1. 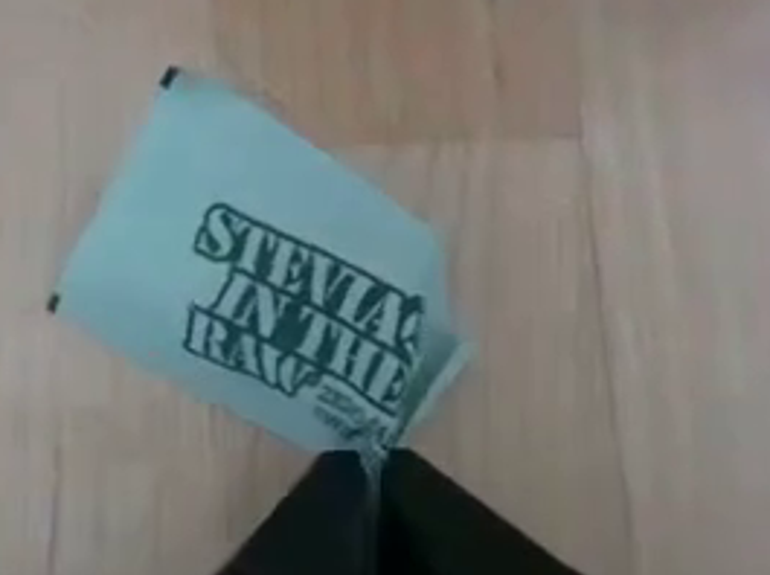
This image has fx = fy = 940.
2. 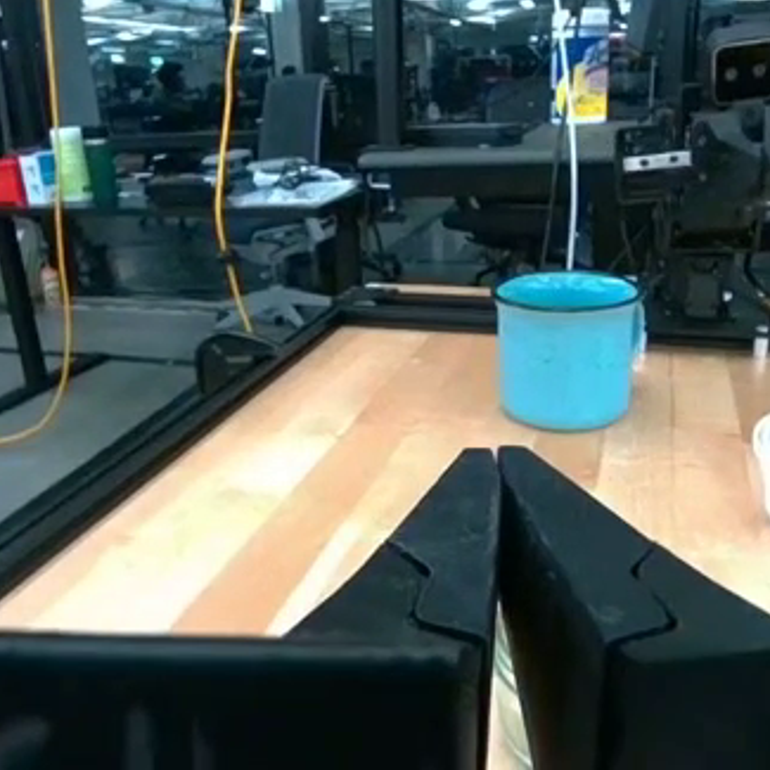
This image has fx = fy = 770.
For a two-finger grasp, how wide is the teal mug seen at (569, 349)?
4 inches
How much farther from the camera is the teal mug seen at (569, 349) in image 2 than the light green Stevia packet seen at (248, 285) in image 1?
17 inches
